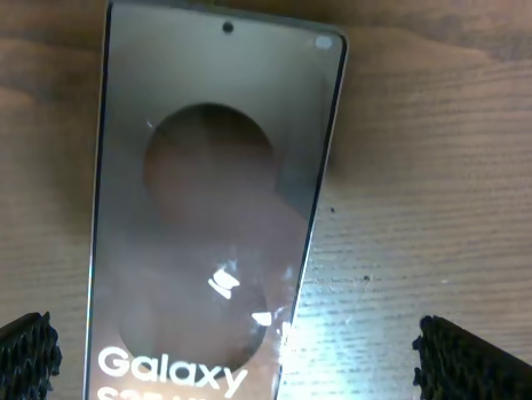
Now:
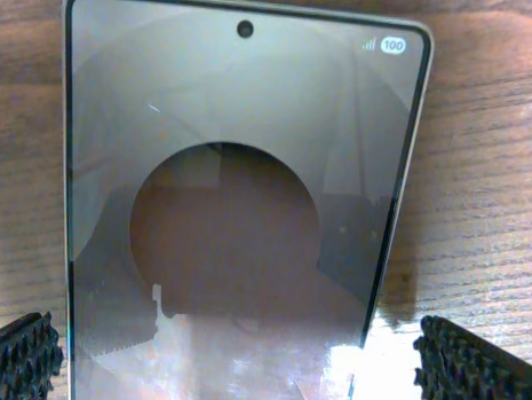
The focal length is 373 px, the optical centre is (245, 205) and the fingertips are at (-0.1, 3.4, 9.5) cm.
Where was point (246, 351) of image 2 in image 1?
[223, 256]
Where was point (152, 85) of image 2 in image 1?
[163, 65]
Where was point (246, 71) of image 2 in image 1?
[228, 54]
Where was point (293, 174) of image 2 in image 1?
[256, 125]
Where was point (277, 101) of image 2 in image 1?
[248, 75]
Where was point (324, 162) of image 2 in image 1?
[279, 117]
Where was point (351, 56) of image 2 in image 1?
[296, 49]
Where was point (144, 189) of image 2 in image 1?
[155, 136]
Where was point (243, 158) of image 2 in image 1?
[224, 114]
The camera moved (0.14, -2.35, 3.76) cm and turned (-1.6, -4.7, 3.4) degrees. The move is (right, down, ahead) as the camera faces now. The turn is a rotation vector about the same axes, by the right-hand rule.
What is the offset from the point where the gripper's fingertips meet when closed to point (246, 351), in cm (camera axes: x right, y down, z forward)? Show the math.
Match in image 1: (223, 256)
Lens distortion: small
Corrected for the turn = (223, 256) rotated by (1.6, 4.7, -3.4) degrees = (256, 246)
Disparity in y = 246 - 351 = -105 px
Pixels from centre = 246 - 205 = 41 px
Depth = (focal length × move down - pixels from centre × move ahead) / disparity = (373 × (-2.35) - 41 × 3.76) / (-105) = (-876.55 - 154.16) / (-105) = -1030.71 / (-105) = 9.8 cm
Right of the camera = (x - centre x) × depth / focal length = (246 - 245) × 9.8 / 373 = 0.0 cm
Down from the camera = (y - centre y) × depth / focal length = (351 - 205) × 9.8 / 373 = 3.8 cm
Offset = (right, down, depth) - fingertips = (0.0, 3.8, 9.8) - (-0.1, 3.4, 9.5) = (0.1, 0.4, 0.3) cm
Would the fingertips close on that exact spot? yes
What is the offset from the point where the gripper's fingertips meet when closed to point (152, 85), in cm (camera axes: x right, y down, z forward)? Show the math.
Match in image 1: (163, 65)
Lens distortion: small
Corrected for the turn = (163, 65) rotated by (1.6, 4.7, -3.4) degrees = (185, 59)
Disparity in x = 185 - 152 = 33 px
Pixels from centre = 185 - 245 = -60 px
Depth = (focal length × move right - pixels from centre × move ahead) / disparity = (373 × 0.14 - (-60) × 3.76) / 33 = (52.22 - (-225.6)) / 33 = 277.82 / 33 = 8.4 cm
Right of the camera = (x - centre x) × depth / focal length = (152 - 245) × 8.4 / 373 = -2.1 cm
Down from the camera = (y - centre y) × depth / focal length = (85 - 205) × 8.4 / 373 = -2.7 cm
Offset = (right, down, depth) - fingertips = (-2.1, -2.7, 8.4) - (-0.1, 3.4, 9.5) = (-2.0, -6.1, -1.1) cm
Would the fingertips close on that exact spot? no
